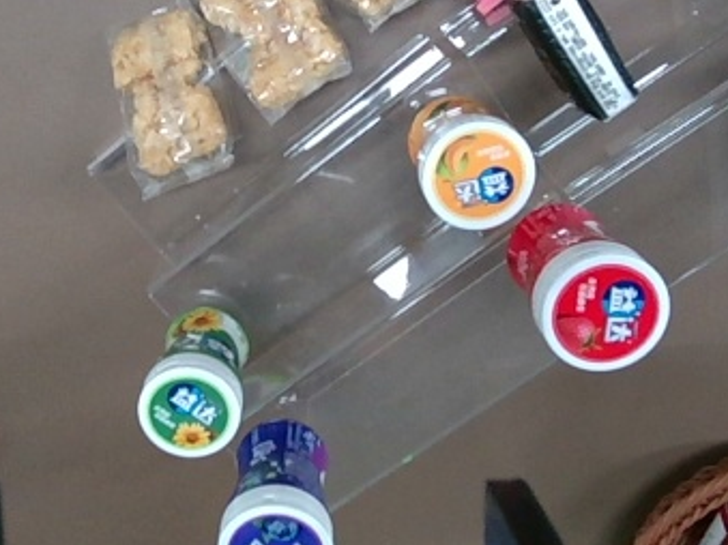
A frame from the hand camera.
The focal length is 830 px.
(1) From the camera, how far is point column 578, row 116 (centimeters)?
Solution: around 55.6 centimeters
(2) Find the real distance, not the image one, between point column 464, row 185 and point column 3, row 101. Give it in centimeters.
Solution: around 33.7 centimeters
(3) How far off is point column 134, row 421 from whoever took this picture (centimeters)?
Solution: around 63.3 centimeters
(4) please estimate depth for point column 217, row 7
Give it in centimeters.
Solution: around 50.1 centimeters
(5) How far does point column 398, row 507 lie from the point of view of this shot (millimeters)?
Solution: around 665 millimeters
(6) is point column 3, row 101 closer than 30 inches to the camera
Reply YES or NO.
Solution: YES
